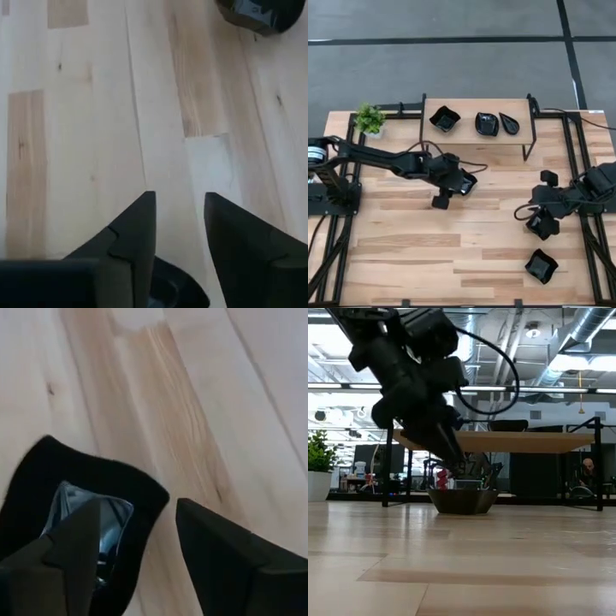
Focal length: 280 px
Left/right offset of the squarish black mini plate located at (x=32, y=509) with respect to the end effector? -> 0.062 meters left.
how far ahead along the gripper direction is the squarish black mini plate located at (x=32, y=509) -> 0.057 meters.
